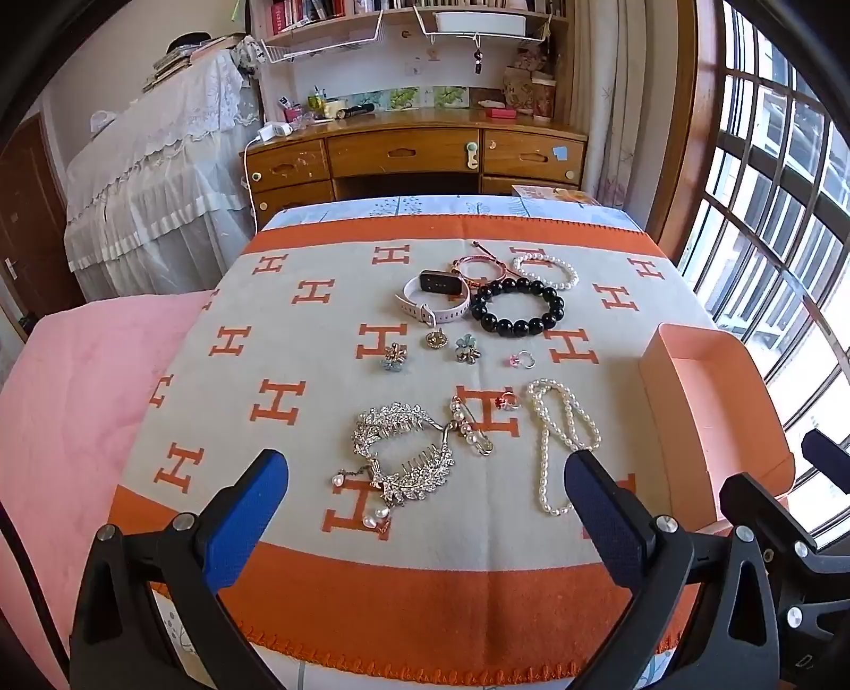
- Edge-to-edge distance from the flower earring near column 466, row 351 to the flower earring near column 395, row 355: 4.4 centimeters
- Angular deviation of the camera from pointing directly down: 43°
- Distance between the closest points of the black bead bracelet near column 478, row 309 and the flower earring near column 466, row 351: 2.5 centimeters
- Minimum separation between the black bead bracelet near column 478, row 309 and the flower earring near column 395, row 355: 7.5 centimeters
